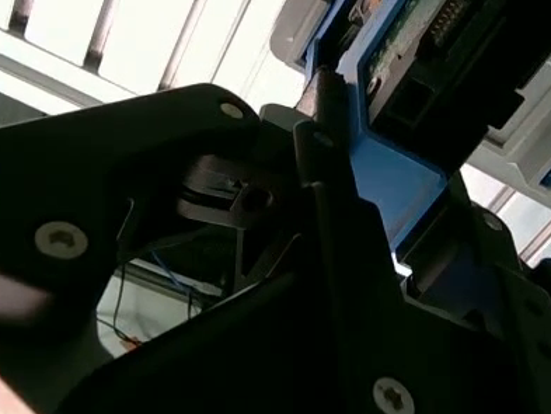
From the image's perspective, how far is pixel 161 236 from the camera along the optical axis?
10.8cm

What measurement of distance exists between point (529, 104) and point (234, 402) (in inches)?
9.76

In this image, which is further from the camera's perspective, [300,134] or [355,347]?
[300,134]

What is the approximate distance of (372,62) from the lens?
14.6 centimetres

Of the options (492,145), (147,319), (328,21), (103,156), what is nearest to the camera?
(103,156)

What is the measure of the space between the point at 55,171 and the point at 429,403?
60 millimetres

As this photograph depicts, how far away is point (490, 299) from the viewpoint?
98mm

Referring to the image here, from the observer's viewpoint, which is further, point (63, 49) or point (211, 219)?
point (63, 49)

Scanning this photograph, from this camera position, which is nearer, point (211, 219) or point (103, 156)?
point (103, 156)

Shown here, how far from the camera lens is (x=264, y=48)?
0.930ft

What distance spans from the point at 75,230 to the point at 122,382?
22 millimetres

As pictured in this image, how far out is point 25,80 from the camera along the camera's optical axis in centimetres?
31.2

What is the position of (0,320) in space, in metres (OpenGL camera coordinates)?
(-0.033, -0.014, -0.072)

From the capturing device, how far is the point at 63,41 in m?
0.296

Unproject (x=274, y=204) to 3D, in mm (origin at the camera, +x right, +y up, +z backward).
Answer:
(0, 1, -113)

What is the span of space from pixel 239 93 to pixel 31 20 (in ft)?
0.364

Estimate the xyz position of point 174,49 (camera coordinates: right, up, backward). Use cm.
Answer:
(-5.2, 8.2, -29.1)

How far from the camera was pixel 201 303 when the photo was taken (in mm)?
1286

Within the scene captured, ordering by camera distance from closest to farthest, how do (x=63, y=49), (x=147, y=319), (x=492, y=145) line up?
(x=492, y=145)
(x=63, y=49)
(x=147, y=319)

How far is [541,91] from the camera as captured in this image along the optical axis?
0.259 m

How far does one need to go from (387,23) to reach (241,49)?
0.152 metres

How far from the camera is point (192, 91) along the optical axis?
0.112 meters

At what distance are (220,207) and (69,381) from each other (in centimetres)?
4.9
